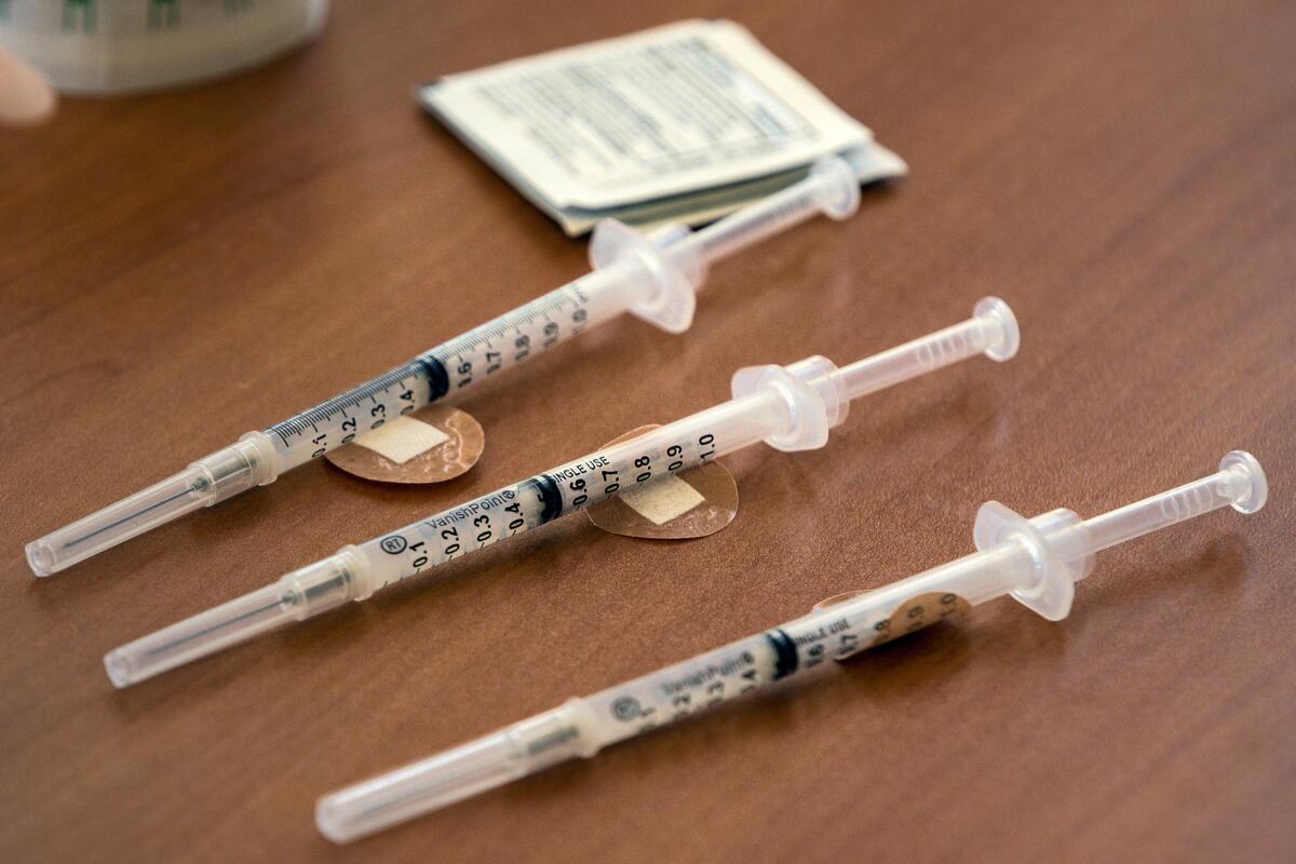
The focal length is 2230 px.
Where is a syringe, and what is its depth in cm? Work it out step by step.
Pixel: (795, 645)
Endpoints: (315, 820), (1261, 470)
Size in the image = √((1261 − 315)² + (820 − 470)²) = 1009 px
Actual size ≈ 13.9 cm
Distance from the camera = focal length × actual size / size in the image = 2230 × 13.9 / 1009 = 30.7 cm
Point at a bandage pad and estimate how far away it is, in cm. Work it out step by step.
Pixel: (415, 448)
Endpoints: (328, 460), (485, 435)
Size in the image = √((485 − 328)² + (460 − 435)²) = 159 px
Actual size ≈ 2.4 cm
Distance from the camera = focal length × actual size / size in the image = 2230 × 2.4 / 159 = 33.7 cm
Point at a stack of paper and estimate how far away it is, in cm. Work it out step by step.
Pixel: (652, 125)
Endpoints: (422, 103), (901, 161)
Size in the image = √((901 − 422)² + (161 − 103)²) = 482 px
Actual size ≈ 9.0 cm
Distance from the camera = focal length × actual size / size in the image = 2230 × 9.0 / 482 = 41.6 cm
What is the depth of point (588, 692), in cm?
30.4
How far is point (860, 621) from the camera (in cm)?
30.9
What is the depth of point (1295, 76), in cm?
44.9
